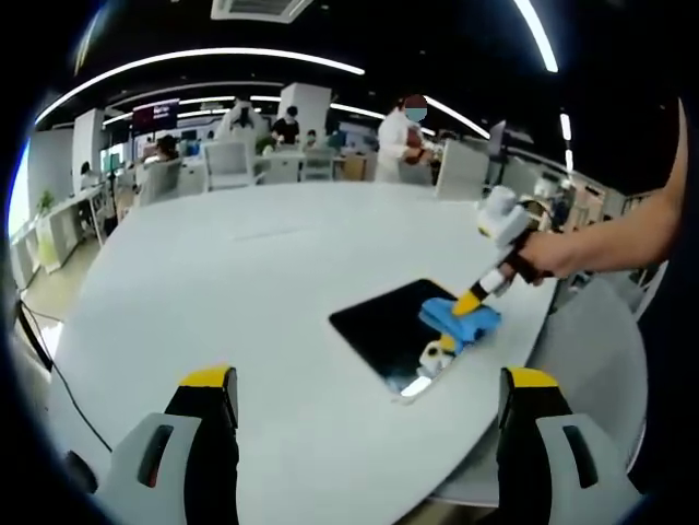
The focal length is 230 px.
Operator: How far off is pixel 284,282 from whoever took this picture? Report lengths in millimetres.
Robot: 386 millimetres
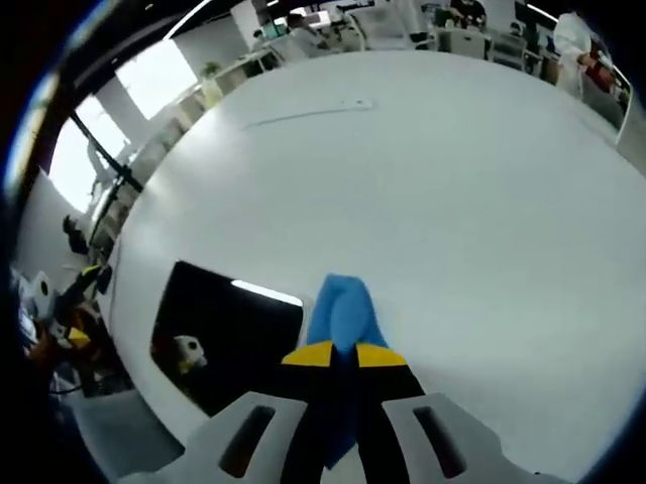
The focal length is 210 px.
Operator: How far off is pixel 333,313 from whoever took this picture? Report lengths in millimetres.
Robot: 119 millimetres
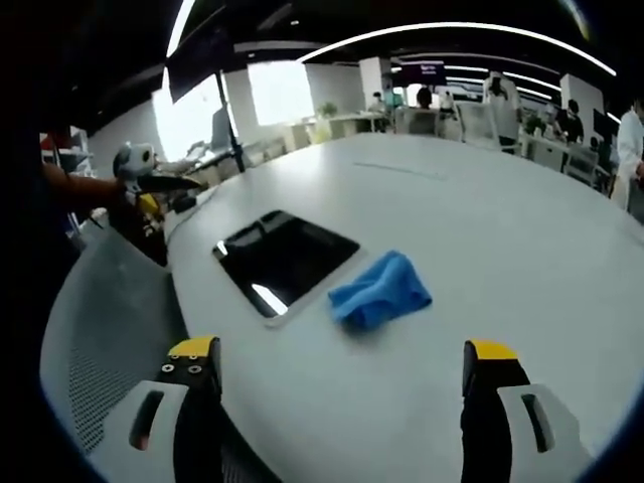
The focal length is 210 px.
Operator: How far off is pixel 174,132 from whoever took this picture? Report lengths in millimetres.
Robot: 2732 millimetres
